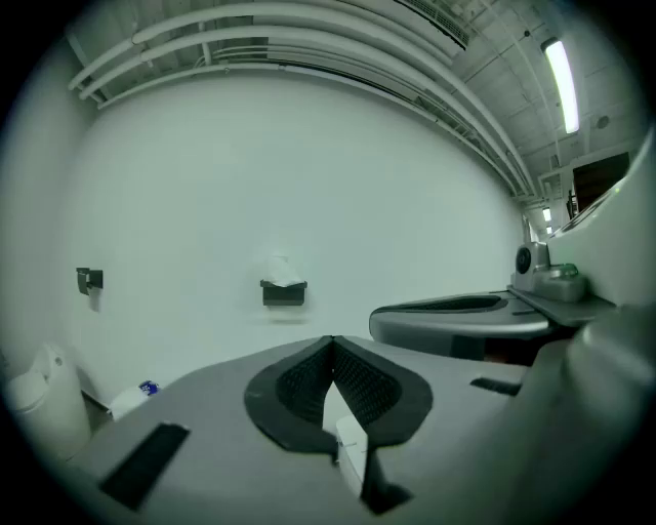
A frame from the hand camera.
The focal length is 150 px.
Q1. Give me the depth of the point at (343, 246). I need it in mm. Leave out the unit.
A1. 703

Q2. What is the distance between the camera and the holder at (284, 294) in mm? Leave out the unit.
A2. 616

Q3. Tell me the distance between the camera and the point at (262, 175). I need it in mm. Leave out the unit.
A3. 618

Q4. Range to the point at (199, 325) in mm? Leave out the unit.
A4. 515

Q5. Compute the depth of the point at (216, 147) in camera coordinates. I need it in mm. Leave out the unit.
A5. 558

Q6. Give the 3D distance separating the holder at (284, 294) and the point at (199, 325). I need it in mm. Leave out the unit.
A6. 403

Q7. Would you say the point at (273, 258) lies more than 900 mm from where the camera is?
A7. no

